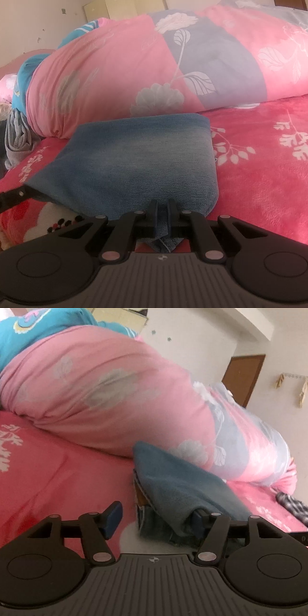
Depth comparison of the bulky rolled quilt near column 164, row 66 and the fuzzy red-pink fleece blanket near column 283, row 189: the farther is the bulky rolled quilt.
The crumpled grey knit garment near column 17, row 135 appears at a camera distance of 44.6 centimeters.
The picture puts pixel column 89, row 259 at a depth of 5.1 centimeters.
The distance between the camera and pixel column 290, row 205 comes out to 12.7 centimeters.
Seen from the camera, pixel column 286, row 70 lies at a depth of 24.0 centimeters.
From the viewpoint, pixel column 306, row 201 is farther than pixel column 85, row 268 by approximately 7.5 centimeters.
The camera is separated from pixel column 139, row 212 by 9.7 centimeters.
